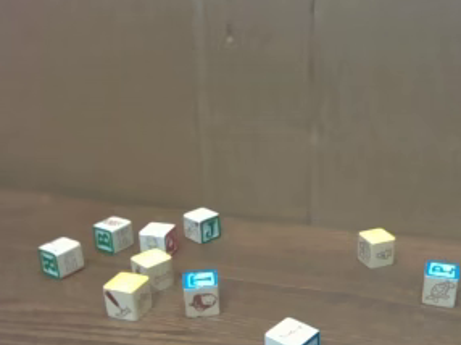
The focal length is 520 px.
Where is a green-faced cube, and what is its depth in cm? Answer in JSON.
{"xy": [60, 252], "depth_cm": 52.3}
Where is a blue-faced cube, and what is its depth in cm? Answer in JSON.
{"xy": [292, 339], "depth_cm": 38.9}
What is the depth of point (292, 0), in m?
0.560
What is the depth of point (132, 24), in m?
0.632
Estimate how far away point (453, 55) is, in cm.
53.2
